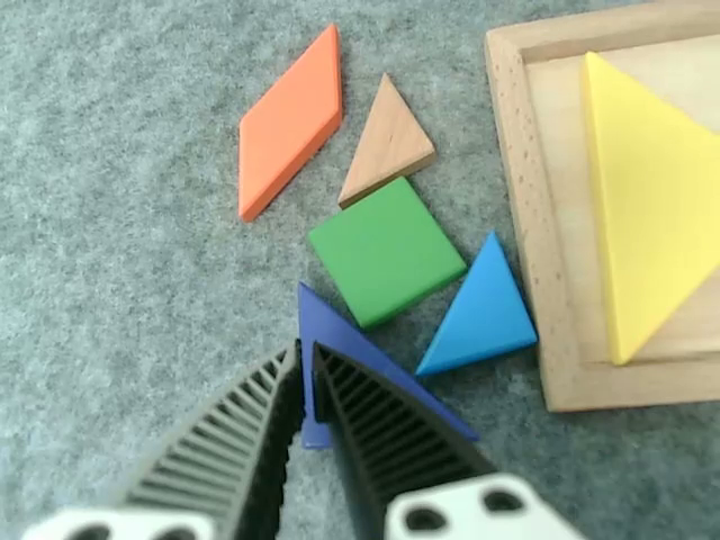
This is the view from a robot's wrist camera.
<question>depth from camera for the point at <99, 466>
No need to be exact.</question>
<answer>15 cm</answer>
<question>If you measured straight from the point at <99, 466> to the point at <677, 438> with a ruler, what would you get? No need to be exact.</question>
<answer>16 cm</answer>
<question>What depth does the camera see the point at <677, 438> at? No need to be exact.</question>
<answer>14 cm</answer>
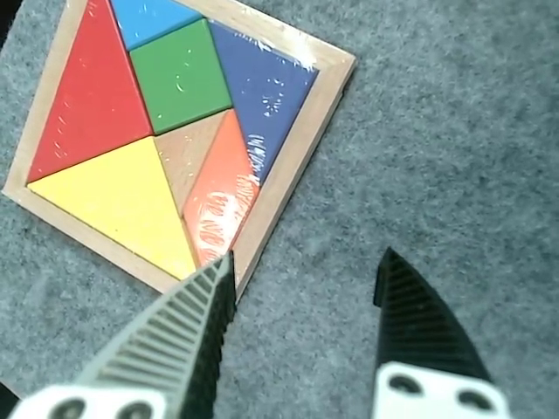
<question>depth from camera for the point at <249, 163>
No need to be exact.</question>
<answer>15 cm</answer>
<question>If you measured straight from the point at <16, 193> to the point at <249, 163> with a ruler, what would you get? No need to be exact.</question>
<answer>11 cm</answer>
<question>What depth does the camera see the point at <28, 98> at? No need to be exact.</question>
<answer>18 cm</answer>
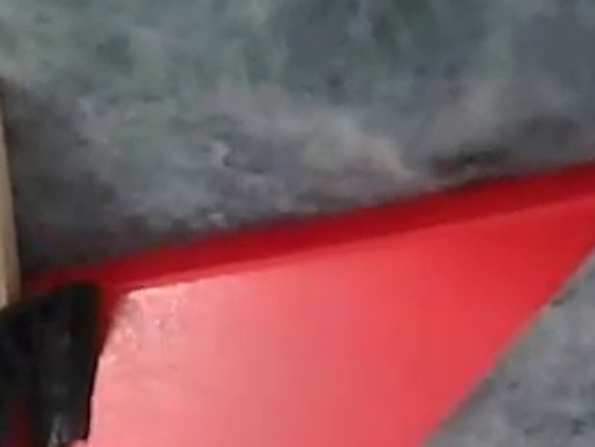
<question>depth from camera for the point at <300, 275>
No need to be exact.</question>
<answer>12 cm</answer>
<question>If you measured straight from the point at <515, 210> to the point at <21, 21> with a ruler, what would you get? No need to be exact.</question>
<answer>6 cm</answer>
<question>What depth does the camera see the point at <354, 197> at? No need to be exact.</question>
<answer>12 cm</answer>
